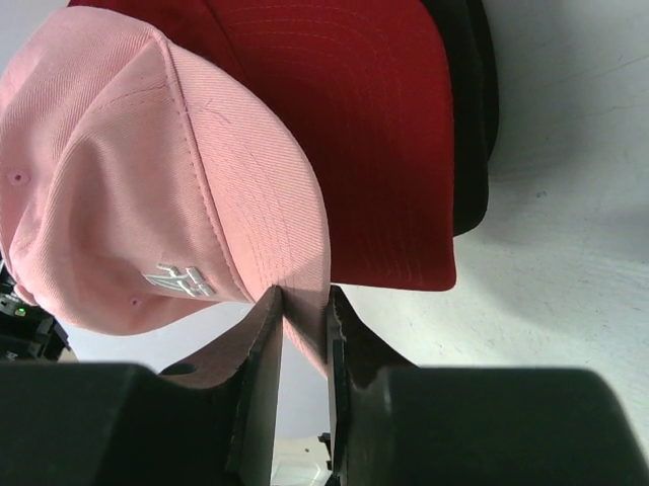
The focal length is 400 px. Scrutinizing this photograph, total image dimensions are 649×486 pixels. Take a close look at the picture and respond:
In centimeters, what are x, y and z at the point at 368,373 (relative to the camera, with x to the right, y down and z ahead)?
(0.8, 2.2, 7.0)

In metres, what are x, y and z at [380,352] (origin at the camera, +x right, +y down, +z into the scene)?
(0.012, 0.022, 0.084)

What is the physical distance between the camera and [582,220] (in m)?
0.168

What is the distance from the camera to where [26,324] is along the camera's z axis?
0.377m

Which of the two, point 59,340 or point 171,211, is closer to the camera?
point 171,211

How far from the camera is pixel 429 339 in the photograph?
1.278 feet

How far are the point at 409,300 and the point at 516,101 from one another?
25.9 centimetres

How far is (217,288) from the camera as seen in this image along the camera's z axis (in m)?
0.187

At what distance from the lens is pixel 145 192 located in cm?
17.6

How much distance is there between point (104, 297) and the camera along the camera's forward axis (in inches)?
8.18

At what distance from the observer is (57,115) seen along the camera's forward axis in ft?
0.614

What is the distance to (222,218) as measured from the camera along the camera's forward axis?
16.3 cm

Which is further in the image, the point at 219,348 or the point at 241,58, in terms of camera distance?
the point at 241,58

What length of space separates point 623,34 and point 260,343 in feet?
0.495

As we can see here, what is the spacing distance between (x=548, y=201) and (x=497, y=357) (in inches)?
5.24

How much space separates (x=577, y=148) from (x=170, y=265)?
18.5cm

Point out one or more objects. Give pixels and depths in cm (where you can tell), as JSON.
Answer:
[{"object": "red fabric cap", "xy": [355, 122]}, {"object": "dark cap", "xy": [472, 122]}, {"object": "pink fabric baseball cap", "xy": [122, 172], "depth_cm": 17.3}]

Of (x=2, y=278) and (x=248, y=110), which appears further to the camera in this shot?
(x=2, y=278)
